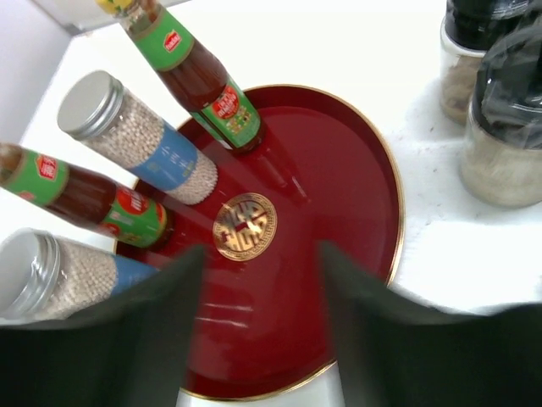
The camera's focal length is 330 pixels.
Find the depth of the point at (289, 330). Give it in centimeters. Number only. 27.5
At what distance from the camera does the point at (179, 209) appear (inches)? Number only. 14.7
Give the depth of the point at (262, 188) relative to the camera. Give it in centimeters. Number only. 33.7
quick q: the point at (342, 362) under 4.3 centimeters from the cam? nope
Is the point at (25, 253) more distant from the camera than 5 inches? yep
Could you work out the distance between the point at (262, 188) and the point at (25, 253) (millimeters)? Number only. 201
